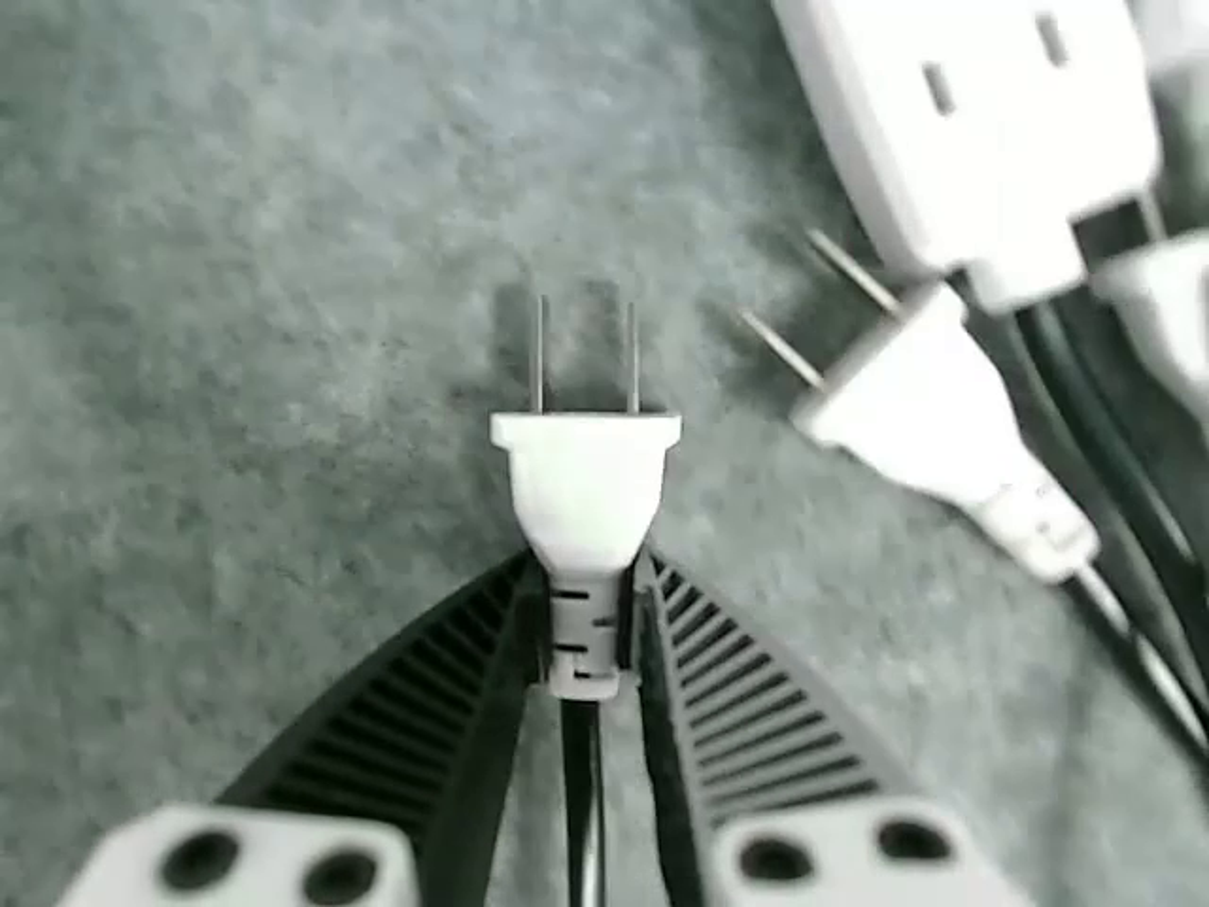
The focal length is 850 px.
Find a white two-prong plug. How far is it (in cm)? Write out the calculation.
Position in the image: (917, 405)
Opposite edges: (892, 479), (975, 342)
Size in pixels = √((975 − 892)² + (479 − 342)²) = 160 px
Physical size ≈ 1.6 cm
Distance from the camera = focal length × physical size ÷ size in pixels = 850 × 1.6 ÷ 160 = 8.5 cm
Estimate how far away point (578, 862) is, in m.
0.105
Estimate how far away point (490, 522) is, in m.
0.101
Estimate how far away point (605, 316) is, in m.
0.094
